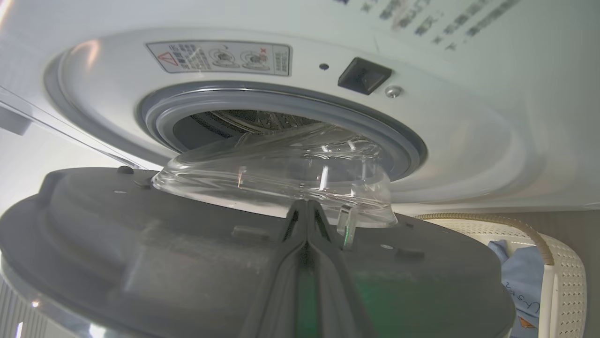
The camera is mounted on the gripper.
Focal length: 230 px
Prompt: What is the depth value of the surface at [524, 284]?
A. 330 millimeters
B. 194 millimeters
Response: A

Prompt: If you stretched a string from the surface at [468, 216] straight to the surface at [528, 275], how long would it be?
A. 115 millimeters
B. 53 millimeters
Response: A

Prompt: Is the camera closer to the surface at [528, 275] than to the surface at [497, 229]?
A. No
B. Yes
Response: B

Prompt: How long would a straight line from the surface at [503, 201] to the surface at [536, 290] be?
A. 165 millimeters
B. 315 millimeters
Response: A

Prompt: Estimate depth: the surface at [468, 216].
A. 385 millimeters
B. 229 millimeters
Response: A

Prompt: How far is the surface at [536, 290] from me, looking through this camera?
A. 644 millimeters
B. 155 millimeters
C. 1314 millimeters
D. 316 millimeters
Response: D

Prompt: Looking at this photo, what's the depth of the surface at [526, 296]?
A. 320 millimeters
B. 165 millimeters
Response: A

Prompt: i need the depth for the surface at [503, 201]
A. 116 millimeters
B. 446 millimeters
C. 181 millimeters
D. 284 millimeters
Response: D

